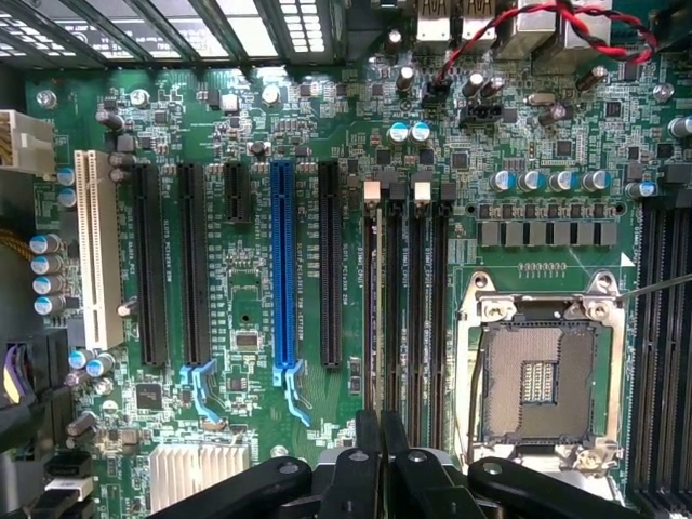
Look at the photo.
- estimated depth of the point at x=194, y=118: 18.9 centimetres
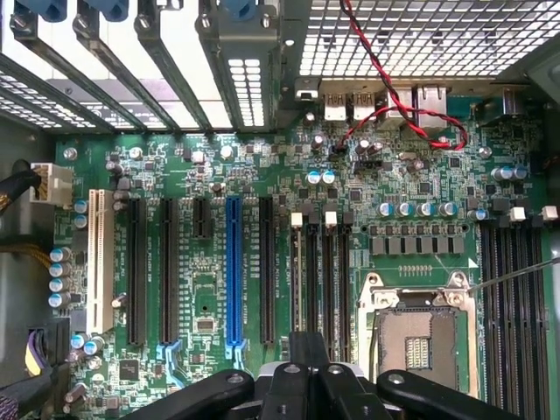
- estimated depth of the point at x=277, y=199: 22.3 centimetres
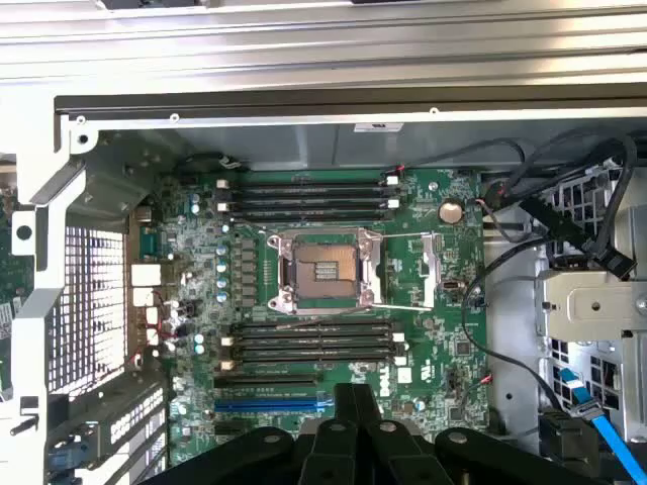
- estimated depth of the point at x=354, y=252: 35.7 centimetres
